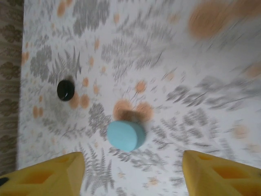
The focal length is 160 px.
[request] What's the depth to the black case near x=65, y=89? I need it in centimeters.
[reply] The camera is 34.2 centimeters from the black case near x=65, y=89.
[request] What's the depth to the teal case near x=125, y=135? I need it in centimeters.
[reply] The camera is 22.6 centimeters from the teal case near x=125, y=135.
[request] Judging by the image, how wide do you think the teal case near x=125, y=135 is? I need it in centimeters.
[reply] It measures about 4.2 centimeters.
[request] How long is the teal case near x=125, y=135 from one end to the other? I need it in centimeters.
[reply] Estimated 6.1 centimeters.
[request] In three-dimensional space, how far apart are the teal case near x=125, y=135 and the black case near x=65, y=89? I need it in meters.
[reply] Straight line: 0.190 meters.
